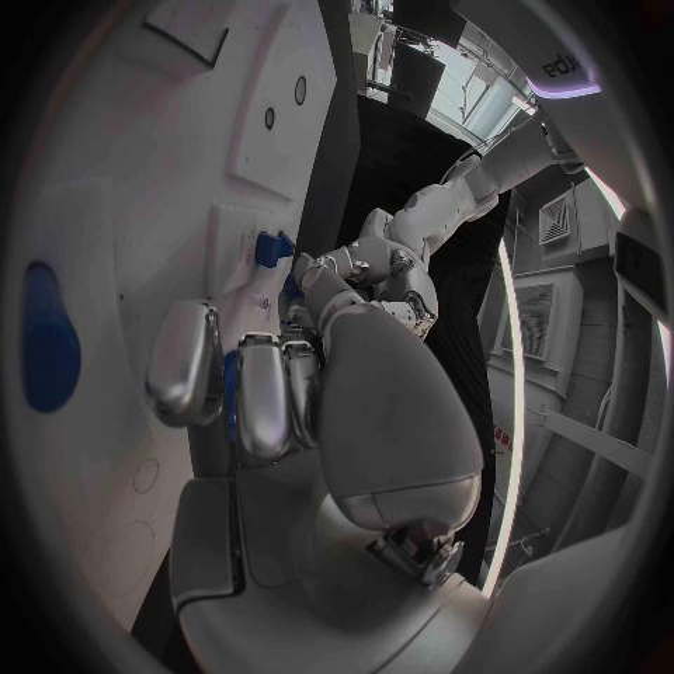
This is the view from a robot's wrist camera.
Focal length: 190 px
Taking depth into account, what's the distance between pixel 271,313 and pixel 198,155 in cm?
18.1 cm.
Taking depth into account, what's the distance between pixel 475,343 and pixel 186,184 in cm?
140.6 cm.
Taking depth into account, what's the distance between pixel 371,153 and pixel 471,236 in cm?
82.2 cm.
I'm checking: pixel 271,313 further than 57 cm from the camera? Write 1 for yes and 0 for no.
0
